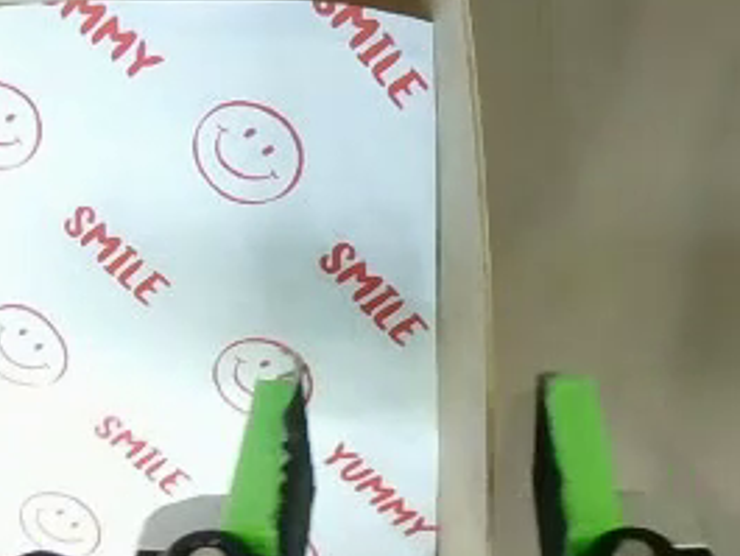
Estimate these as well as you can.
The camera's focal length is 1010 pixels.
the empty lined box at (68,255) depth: 17.3 centimeters
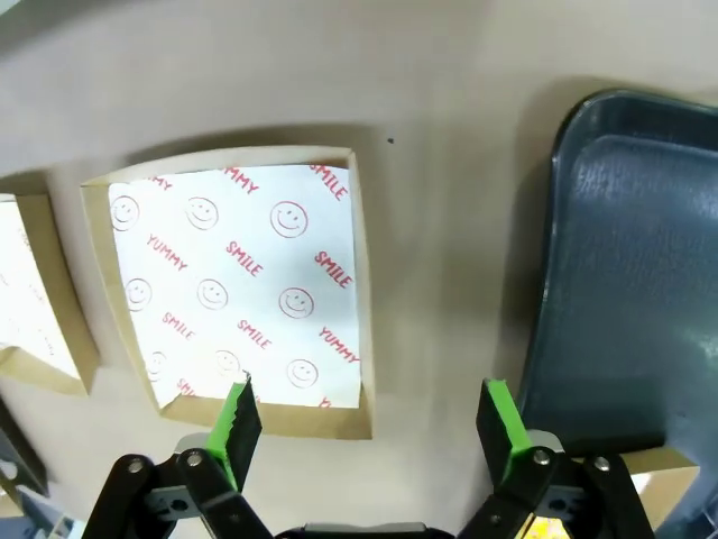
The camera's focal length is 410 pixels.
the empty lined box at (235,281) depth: 20.2 centimeters
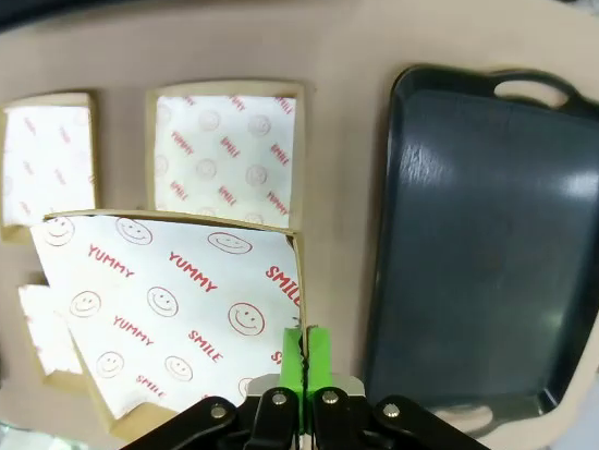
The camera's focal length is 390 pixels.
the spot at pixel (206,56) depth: 32.1 centimeters
